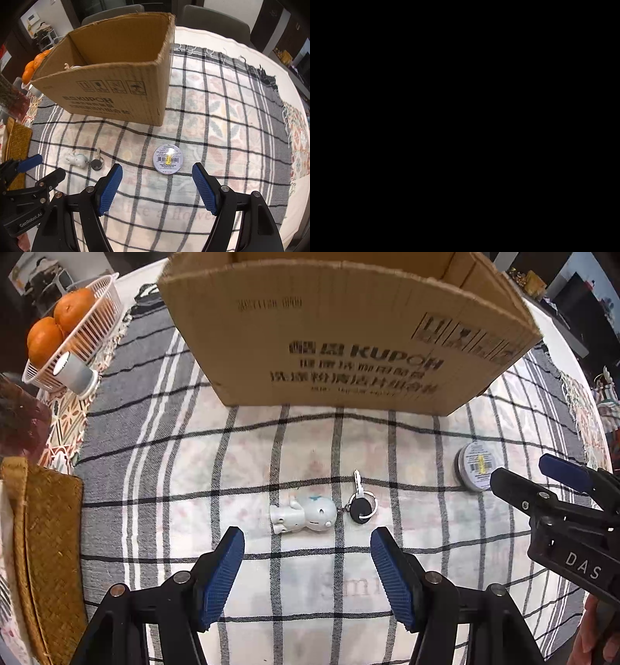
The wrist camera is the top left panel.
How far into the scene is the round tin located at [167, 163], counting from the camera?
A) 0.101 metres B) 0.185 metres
B
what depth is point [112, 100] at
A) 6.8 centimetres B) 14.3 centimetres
B
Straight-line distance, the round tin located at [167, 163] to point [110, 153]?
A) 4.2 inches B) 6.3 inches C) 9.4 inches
A
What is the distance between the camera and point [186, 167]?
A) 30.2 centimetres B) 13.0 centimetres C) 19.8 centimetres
C
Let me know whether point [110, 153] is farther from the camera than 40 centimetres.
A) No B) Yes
A
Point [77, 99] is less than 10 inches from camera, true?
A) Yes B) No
A
